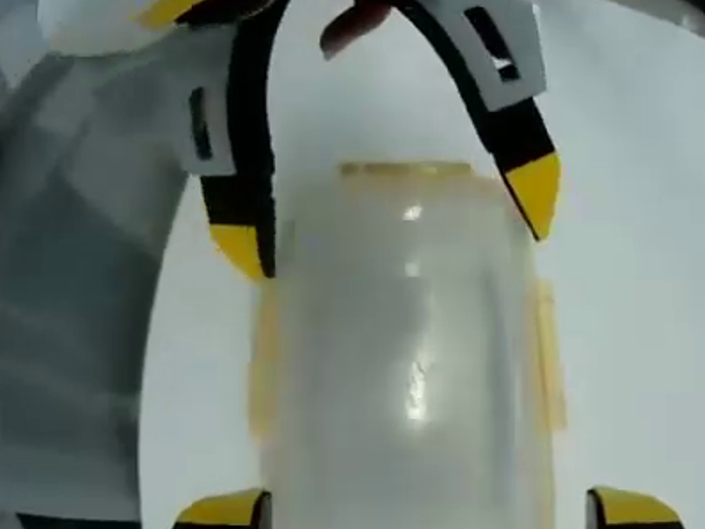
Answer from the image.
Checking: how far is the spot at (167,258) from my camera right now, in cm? The spot at (167,258) lies at roughly 26.0 centimeters from the camera.
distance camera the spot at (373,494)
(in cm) Seen from the camera, the spot at (373,494) lies at a depth of 17.0 centimeters.
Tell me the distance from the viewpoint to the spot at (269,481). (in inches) The distance between the lens and the spot at (269,481) is 7.1 inches.
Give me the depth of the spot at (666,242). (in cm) Measured from the camera, the spot at (666,242) is 21.1 centimeters away.
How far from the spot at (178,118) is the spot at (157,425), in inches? The distance separating the spot at (157,425) and the spot at (178,118) is roughly 7.3 inches.
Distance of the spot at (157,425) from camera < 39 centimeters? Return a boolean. True
